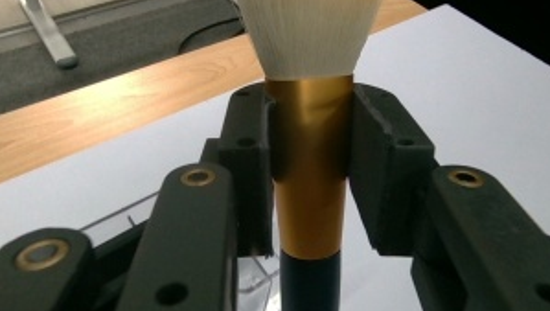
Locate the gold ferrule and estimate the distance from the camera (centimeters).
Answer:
[311, 164], 10.5 centimeters

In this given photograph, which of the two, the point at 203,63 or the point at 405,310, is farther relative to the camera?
the point at 203,63

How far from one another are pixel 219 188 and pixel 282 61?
1.60 inches

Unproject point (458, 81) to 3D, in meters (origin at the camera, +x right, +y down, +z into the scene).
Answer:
(0.209, -0.083, 0.445)

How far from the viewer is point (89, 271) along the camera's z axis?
6.4cm

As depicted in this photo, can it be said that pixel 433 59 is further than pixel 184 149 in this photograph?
Yes

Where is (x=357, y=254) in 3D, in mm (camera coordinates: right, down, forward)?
(62, 74, 294)

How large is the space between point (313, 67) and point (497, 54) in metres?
0.485

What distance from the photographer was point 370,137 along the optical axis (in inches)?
3.67

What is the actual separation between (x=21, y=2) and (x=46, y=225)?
1647mm

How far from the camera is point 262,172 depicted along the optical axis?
8.4 cm

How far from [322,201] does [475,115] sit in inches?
14.44

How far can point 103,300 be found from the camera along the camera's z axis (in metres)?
0.067

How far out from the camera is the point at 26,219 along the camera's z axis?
0.287 meters

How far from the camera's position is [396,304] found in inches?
10.69

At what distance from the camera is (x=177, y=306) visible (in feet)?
0.173

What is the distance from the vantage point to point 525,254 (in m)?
0.059
